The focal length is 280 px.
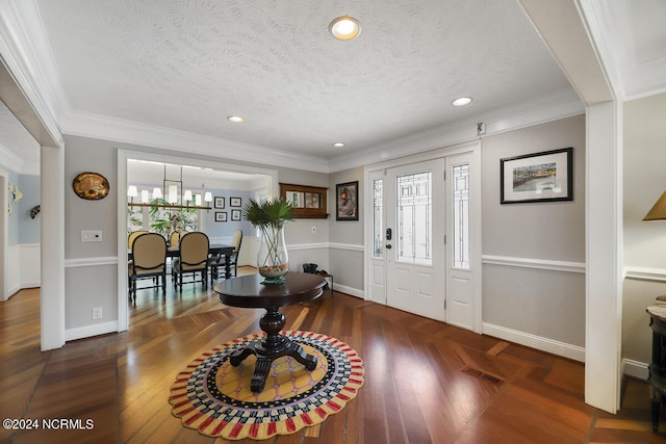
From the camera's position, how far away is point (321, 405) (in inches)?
74.2

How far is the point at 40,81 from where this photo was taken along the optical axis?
6.53ft

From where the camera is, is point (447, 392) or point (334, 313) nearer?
point (447, 392)

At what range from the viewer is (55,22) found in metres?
1.60

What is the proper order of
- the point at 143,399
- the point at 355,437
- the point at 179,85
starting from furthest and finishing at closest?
the point at 179,85 > the point at 143,399 > the point at 355,437

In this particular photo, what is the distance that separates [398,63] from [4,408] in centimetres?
363

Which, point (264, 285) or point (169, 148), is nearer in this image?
point (264, 285)

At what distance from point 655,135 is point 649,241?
31.4 inches

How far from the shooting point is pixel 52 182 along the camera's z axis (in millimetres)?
2738

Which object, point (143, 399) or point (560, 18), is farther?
point (143, 399)

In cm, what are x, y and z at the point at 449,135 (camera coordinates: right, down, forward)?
(140, -104, 334)

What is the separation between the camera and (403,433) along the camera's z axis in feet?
5.37

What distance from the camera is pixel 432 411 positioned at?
183cm

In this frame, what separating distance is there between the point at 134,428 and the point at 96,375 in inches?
37.3

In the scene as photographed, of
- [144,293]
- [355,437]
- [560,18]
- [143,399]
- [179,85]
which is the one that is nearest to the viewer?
[560,18]

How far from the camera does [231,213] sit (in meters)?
8.16

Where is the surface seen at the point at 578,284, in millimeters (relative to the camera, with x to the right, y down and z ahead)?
(2182, 556, 2473)

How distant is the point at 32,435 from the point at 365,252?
368cm

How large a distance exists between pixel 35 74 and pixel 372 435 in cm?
317

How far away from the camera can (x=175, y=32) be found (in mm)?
1696

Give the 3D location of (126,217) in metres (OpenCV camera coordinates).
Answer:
(-2.38, -0.05, 3.20)

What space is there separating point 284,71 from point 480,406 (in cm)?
278

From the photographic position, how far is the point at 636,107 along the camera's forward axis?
2160 mm
